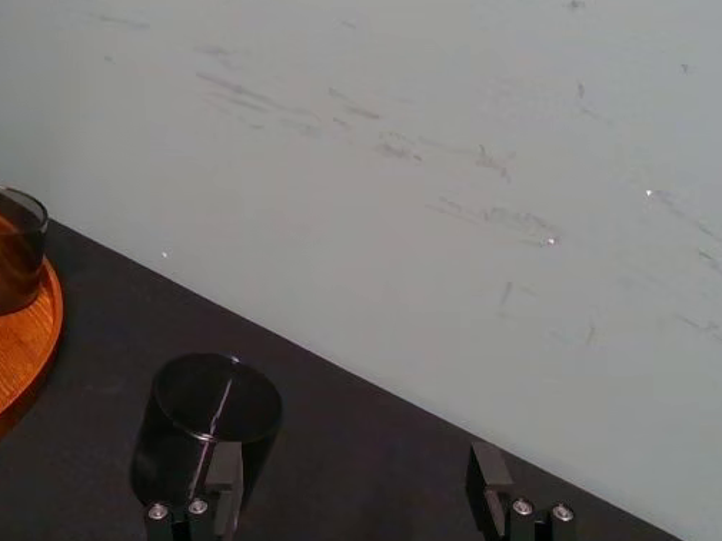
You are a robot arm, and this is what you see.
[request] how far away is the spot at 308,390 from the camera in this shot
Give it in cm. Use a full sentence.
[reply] The estimated depth of the spot at 308,390 from the camera is 40.0 centimeters.
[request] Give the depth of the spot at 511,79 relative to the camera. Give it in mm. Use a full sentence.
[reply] The z-distance from the camera to the spot at 511,79 is 359 millimeters.
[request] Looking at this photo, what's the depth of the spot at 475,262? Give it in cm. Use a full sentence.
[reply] From the lens, the spot at 475,262 is about 39.9 centimeters away.
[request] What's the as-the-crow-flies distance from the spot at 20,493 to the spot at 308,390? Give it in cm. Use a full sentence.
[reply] The distance from the spot at 20,493 to the spot at 308,390 is 19.4 centimeters.
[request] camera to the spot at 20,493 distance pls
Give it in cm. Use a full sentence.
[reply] The spot at 20,493 has a depth from the camera of 24.8 centimeters.
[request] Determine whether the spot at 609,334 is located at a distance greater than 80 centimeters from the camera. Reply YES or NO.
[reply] NO
